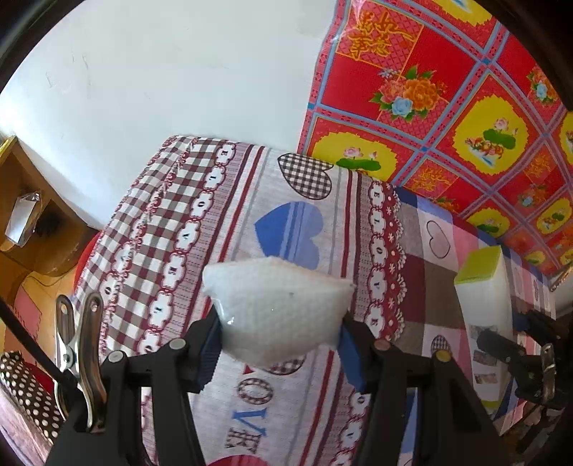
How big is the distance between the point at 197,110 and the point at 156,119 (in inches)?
3.12

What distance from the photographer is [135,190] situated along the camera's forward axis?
229 mm

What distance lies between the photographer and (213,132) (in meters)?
0.27

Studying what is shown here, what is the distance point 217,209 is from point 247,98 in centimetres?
13.7

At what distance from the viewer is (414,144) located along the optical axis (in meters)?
0.21

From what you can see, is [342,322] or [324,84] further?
[324,84]

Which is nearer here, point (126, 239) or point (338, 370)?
point (338, 370)

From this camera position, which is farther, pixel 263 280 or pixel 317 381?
pixel 317 381

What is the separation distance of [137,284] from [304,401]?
0.19 metres

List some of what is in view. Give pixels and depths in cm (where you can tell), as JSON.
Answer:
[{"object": "white bag", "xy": [276, 308], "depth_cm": 9.1}, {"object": "bed", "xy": [294, 201], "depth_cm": 24.2}, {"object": "long box", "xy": [485, 287]}]

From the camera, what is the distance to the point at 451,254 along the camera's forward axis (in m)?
0.24

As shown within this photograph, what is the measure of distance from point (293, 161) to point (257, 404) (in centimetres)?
26.6

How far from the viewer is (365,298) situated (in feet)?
0.67

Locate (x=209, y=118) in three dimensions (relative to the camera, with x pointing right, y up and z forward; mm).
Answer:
(-91, 168, 248)

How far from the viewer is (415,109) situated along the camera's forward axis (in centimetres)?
16.5

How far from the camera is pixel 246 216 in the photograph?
0.23 metres

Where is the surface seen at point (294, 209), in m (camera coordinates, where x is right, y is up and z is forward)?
(0.019, 0.038, 0.237)

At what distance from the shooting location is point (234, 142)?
0.27 metres
